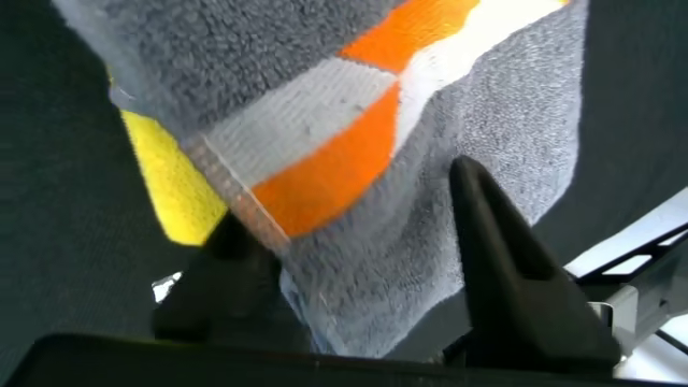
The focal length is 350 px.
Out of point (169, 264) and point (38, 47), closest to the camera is point (38, 47).
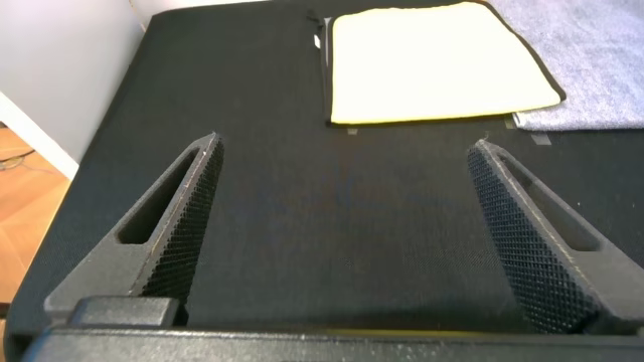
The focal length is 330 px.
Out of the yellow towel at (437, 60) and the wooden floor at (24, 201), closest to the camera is the yellow towel.
